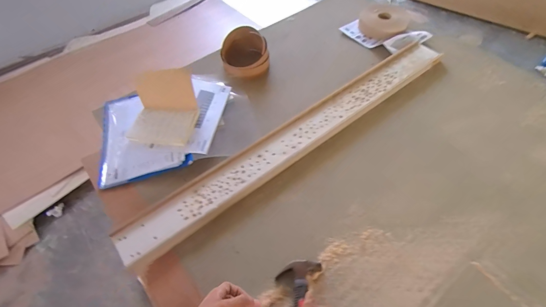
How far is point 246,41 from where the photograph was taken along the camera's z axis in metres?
1.051

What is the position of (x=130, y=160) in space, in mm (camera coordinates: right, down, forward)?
(-399, 21, 851)

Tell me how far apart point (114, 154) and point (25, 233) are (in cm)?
112.4

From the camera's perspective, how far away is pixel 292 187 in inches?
31.81

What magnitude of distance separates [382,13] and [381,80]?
34.8 centimetres

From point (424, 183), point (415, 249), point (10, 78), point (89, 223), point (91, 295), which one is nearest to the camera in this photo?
point (415, 249)

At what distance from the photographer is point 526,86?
97.0 centimetres

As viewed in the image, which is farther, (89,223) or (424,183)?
(89,223)

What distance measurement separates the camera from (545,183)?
77.1 cm

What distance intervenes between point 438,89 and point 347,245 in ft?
2.001

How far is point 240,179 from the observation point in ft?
2.650

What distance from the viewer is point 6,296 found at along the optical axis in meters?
1.389

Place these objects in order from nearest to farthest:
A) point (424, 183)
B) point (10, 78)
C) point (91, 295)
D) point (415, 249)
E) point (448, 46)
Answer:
point (415, 249), point (424, 183), point (448, 46), point (91, 295), point (10, 78)

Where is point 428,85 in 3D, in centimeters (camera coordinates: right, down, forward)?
(50.1, -22.0, 98.2)

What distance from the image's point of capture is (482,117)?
35.48 inches

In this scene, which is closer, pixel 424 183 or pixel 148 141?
pixel 424 183

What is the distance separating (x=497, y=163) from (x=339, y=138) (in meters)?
0.410

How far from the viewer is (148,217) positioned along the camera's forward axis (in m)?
0.745

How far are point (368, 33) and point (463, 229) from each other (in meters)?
0.784

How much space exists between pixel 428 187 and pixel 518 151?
28.8cm

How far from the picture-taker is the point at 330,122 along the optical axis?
35.79 inches

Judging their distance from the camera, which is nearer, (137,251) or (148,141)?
(137,251)

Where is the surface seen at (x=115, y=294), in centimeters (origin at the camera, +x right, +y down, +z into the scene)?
(-71.9, 64.4, 139.2)
